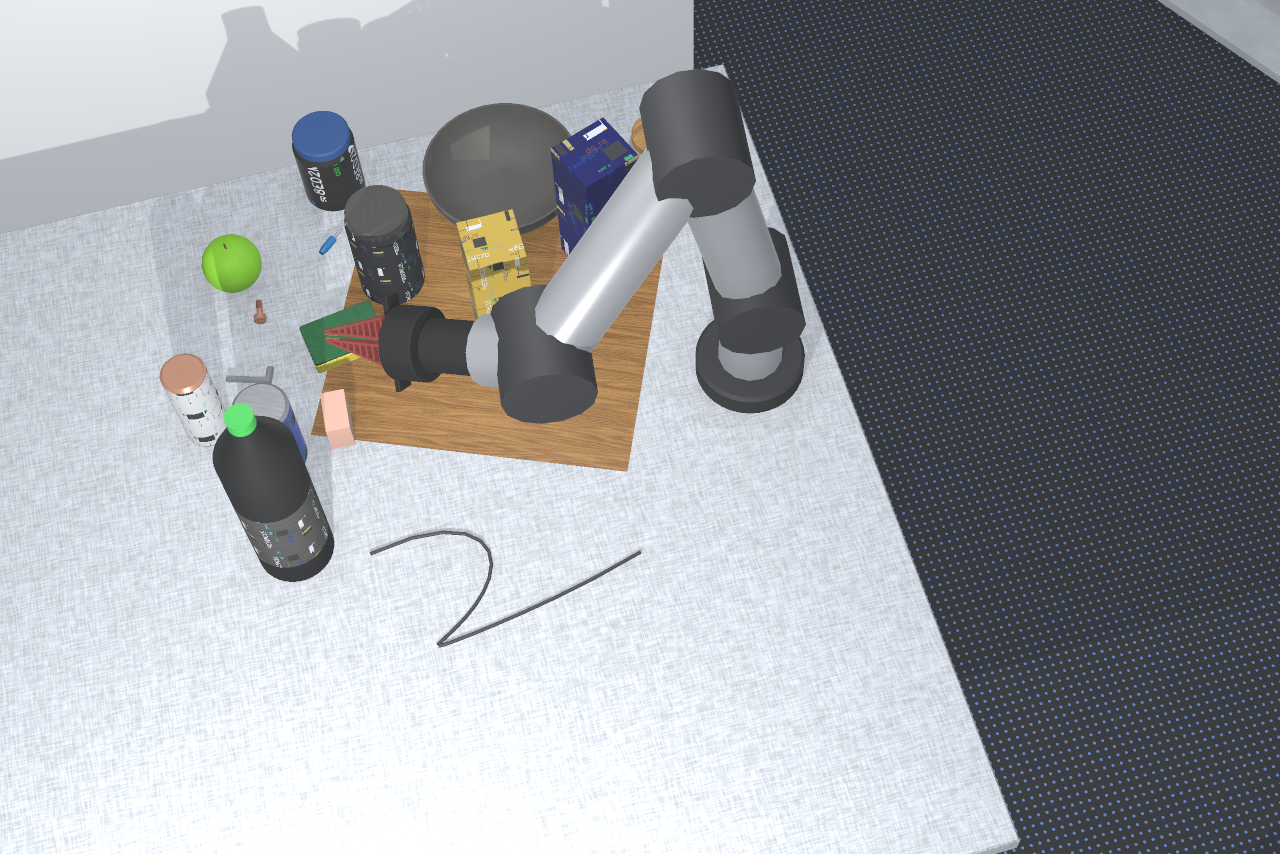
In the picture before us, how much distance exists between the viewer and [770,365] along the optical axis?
2.188 metres

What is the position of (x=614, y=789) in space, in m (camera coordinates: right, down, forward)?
(-0.027, 0.389, 2.005)

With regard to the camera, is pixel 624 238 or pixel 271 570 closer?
pixel 624 238

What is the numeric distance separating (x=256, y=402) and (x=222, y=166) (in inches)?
26.31

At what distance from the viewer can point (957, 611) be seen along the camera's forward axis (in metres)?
3.078

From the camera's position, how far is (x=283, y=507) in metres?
1.978

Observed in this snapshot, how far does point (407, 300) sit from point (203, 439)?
0.302 m

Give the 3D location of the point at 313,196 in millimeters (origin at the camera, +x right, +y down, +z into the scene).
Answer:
(-411, -290, 2353)

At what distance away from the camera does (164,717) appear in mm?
2057

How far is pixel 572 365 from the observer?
187.4 cm

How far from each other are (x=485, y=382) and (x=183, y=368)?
0.397m

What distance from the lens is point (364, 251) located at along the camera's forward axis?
220.1cm

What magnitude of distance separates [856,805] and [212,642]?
73.7cm

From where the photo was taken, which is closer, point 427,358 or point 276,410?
point 427,358

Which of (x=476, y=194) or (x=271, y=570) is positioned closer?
(x=271, y=570)

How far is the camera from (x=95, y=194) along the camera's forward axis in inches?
103.68

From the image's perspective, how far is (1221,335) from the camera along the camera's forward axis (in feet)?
10.887
